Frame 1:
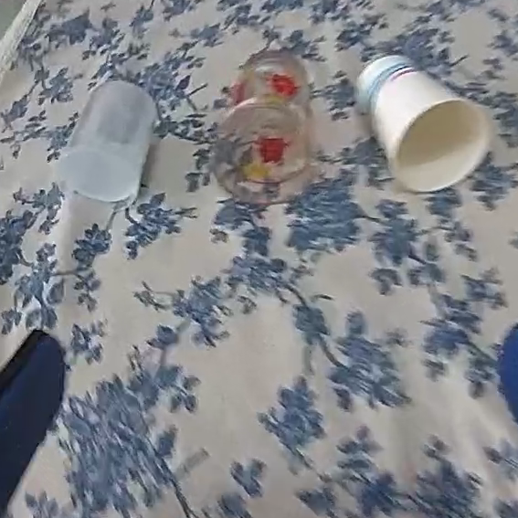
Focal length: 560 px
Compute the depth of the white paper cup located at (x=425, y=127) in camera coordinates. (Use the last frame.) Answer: 34.2 cm.
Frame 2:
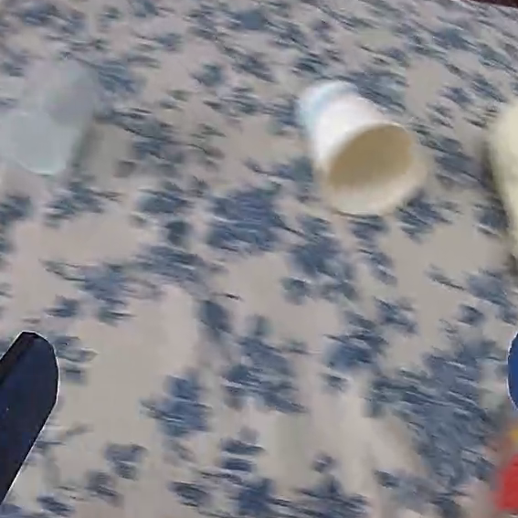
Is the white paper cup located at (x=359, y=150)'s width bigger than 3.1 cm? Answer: Yep.
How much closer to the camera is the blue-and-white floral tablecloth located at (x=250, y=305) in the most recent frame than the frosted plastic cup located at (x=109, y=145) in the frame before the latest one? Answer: 5.9 cm.
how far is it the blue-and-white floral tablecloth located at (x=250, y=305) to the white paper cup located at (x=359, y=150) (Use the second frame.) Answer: 11.9 cm.
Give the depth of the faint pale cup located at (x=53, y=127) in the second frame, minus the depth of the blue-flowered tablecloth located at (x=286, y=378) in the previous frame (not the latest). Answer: 7.5 cm.
